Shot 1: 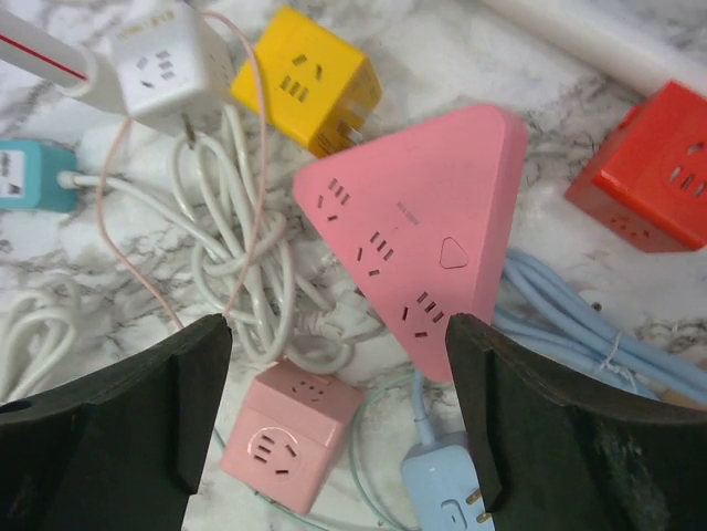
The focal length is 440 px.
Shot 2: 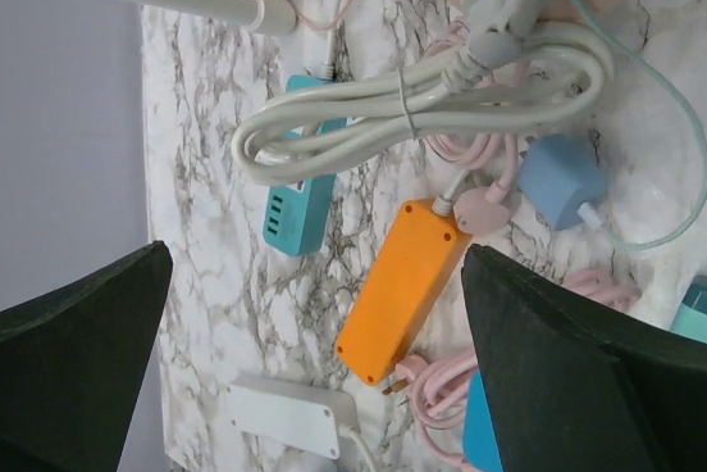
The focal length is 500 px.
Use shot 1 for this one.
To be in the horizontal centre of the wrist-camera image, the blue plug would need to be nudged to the right.
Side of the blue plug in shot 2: right.
